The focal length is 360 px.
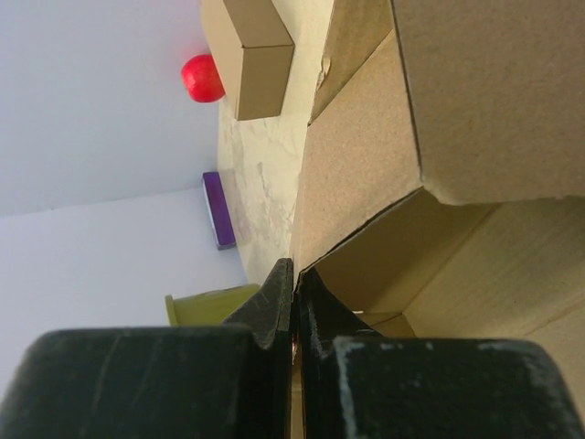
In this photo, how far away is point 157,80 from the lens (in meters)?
0.63

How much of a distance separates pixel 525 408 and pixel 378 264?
0.17m

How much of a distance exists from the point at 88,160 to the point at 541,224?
2.642ft

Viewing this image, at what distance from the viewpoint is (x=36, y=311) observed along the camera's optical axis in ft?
2.39

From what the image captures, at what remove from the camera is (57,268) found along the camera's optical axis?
0.78m

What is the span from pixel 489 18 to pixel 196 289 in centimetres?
82.7

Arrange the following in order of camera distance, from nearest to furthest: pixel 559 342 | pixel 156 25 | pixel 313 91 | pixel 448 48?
pixel 448 48 < pixel 559 342 < pixel 313 91 < pixel 156 25

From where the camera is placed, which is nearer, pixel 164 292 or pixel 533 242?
pixel 533 242

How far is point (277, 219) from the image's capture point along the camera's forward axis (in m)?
0.51

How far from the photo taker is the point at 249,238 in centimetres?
69.6

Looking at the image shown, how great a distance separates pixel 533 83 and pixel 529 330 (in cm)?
13.9

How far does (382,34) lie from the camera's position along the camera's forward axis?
9.7 centimetres

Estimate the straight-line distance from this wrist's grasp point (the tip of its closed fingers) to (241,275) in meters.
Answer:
0.72

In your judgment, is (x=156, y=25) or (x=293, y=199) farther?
(x=156, y=25)

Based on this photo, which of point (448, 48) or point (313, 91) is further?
point (313, 91)

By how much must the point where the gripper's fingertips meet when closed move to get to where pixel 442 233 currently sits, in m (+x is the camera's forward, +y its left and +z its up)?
(0.031, -0.074, 0.014)

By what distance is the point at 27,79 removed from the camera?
1.805 ft

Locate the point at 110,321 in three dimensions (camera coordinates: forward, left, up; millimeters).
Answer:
(754, 401, -204)

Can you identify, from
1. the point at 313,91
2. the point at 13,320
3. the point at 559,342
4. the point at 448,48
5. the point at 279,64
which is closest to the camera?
the point at 448,48

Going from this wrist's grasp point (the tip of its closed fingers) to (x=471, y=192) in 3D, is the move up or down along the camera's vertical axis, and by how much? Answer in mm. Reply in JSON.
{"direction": "up", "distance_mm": 23}

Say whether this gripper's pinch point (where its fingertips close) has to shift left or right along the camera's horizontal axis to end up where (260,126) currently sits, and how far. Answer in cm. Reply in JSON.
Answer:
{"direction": "left", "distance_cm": 5.3}

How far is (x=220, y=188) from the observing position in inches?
34.54

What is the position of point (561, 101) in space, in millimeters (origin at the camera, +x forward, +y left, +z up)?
(64, -47, 22)

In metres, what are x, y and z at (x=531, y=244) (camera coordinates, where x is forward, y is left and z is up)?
(0.154, -0.100, -0.008)

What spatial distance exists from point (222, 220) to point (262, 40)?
56.9 centimetres

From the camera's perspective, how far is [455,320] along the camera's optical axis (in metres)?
0.21

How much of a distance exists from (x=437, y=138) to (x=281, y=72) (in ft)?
1.08
